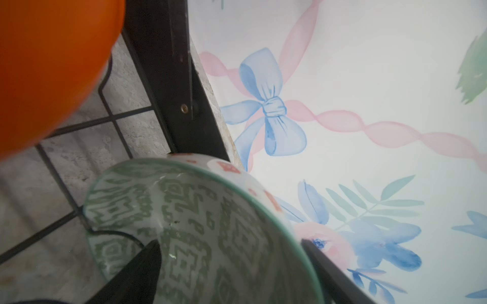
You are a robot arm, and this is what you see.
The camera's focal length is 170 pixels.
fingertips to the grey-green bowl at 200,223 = 1.6 in
